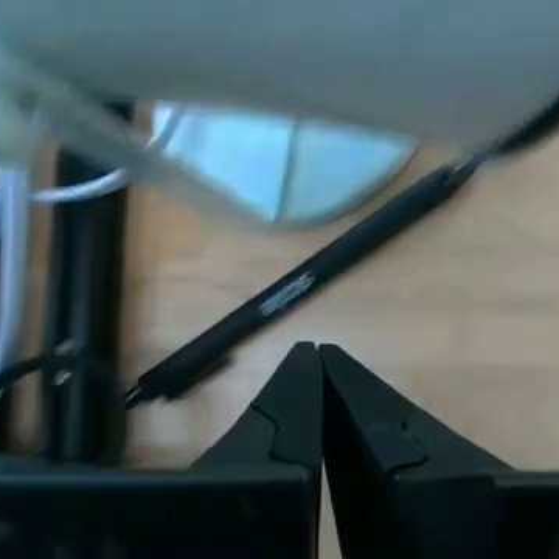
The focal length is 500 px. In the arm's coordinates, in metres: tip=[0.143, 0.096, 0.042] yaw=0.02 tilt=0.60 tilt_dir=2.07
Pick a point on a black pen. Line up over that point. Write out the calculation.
Black pen: pixel (201, 357)
Where the gripper would land: (361, 371)
Offset right in the picture ≈ -0.056 m
Offset up in the picture ≈ 0.005 m
Picture right, in the arm's axes = (cos(yaw), sin(yaw)) = (cos(0.02), sin(0.02)) = (1.000, 0.020)
Picture up, in the arm's axes = (-sin(yaw), cos(yaw)) = (-0.020, 1.000)
Move = offset right * picture right + offset up * picture up = -0.056 * (1.000, 0.020) + 0.005 * (-0.020, 1.000) = (-0.056, 0.004) m
Target = tip + move = (0.143, 0.096) + (-0.056, 0.004) = (0.087, 0.100) m
Length of the move = sqrt((-0.056)^2 + 0.004^2) = 0.056 m
Lined up already (within 0.02 m)? 0.056 >= 0.02, so no
